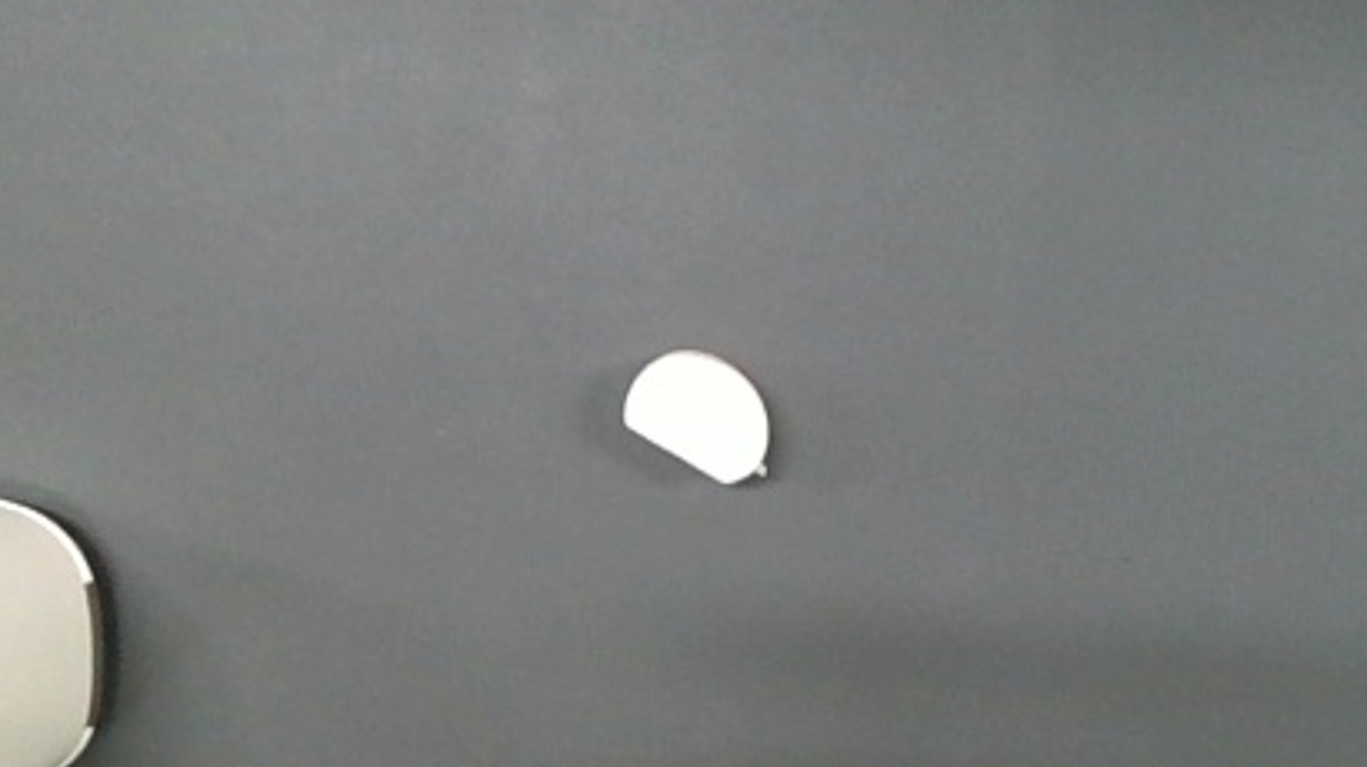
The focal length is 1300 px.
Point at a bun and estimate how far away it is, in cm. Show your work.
Pixel: (705, 418)
Edges: (638, 376), (769, 449)
Apparent size = sqrt((769 - 638)^2 + (449 - 376)^2) = 150 px
True size ≈ 6.3 cm
Depth = focal length * true size / apparent size = 1300 * 6.3 / 150 = 54.6 cm
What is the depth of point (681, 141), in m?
0.546
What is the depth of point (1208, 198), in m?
0.537
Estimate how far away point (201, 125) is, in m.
0.557
